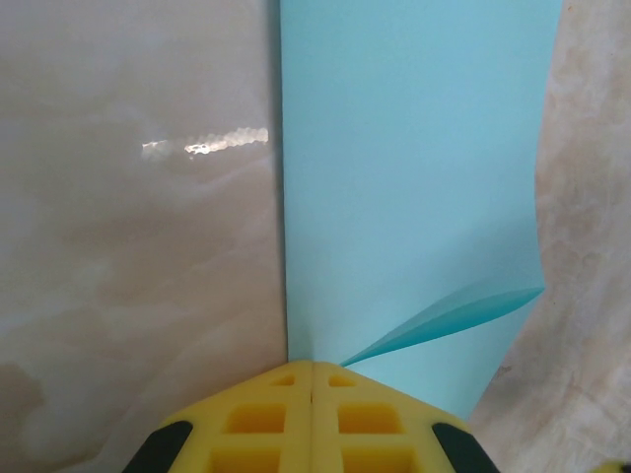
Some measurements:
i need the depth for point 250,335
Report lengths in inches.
3.3
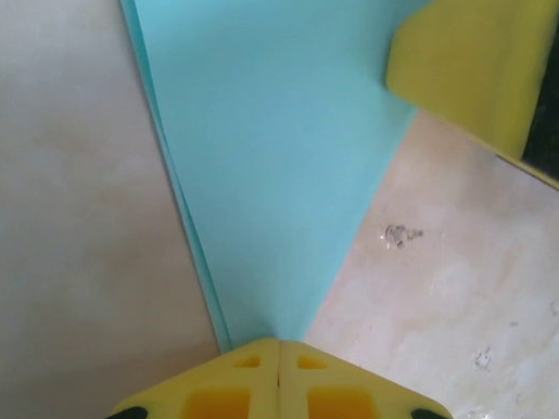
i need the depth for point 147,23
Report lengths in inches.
2.8
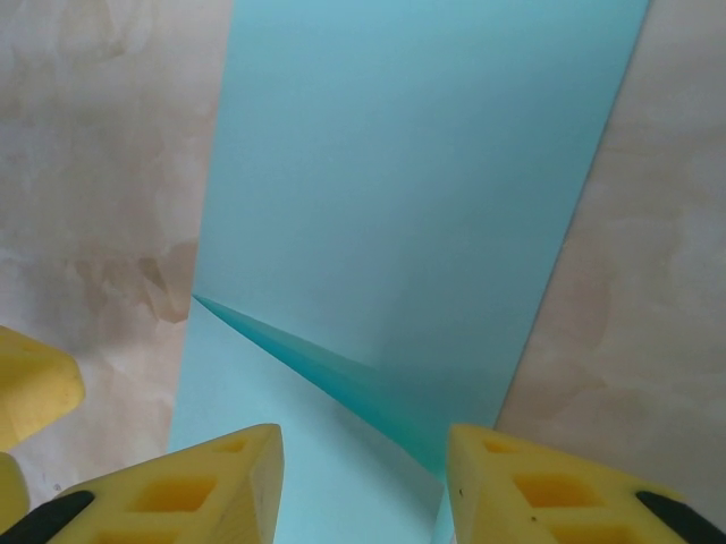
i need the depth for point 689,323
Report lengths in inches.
3.2
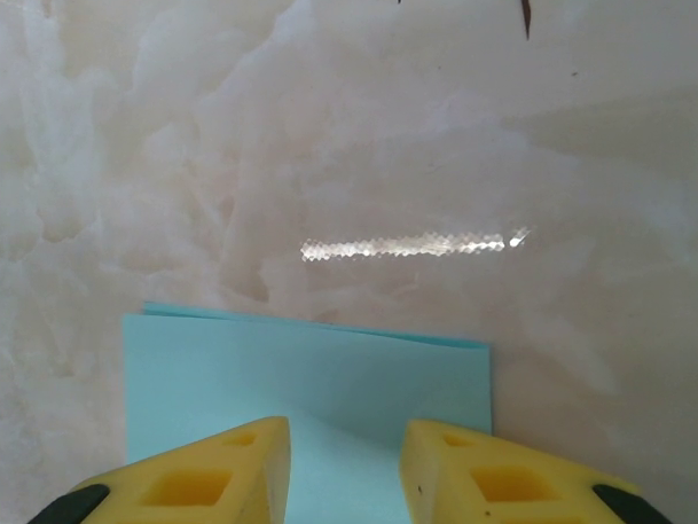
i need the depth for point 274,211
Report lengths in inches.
3.8
